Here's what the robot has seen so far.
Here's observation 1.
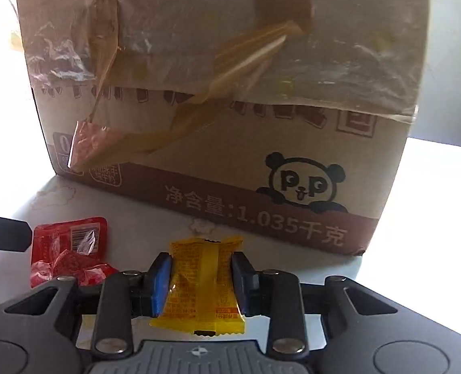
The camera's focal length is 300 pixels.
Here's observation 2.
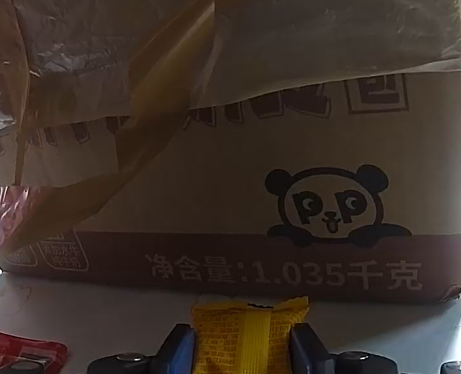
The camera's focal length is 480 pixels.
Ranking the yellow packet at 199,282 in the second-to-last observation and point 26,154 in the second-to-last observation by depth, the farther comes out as point 26,154 in the second-to-last observation.
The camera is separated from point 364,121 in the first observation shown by 14.2 centimetres.
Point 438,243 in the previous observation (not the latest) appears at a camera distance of 20.0 centimetres.
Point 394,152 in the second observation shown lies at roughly 16.0 centimetres from the camera.
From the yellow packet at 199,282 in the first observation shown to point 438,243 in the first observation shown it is 19.7 centimetres.
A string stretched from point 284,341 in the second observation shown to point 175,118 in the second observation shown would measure 8.7 centimetres.
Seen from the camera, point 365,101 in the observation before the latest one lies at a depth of 13.4 centimetres.
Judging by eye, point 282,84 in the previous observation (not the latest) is 13.9 centimetres from the camera.
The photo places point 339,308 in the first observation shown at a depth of 7.3 centimetres.
